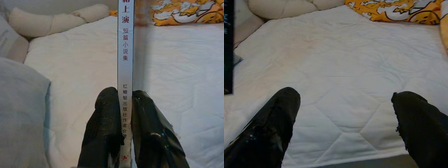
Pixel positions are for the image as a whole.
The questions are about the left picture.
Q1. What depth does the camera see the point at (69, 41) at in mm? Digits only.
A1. 856

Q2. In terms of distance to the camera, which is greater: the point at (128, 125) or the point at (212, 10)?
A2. point at (212, 10)

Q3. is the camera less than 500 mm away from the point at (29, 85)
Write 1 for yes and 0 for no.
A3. 1

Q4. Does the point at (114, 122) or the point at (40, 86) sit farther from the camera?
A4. point at (40, 86)

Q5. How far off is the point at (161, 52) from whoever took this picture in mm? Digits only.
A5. 566

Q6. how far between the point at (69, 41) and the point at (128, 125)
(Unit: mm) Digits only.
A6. 865

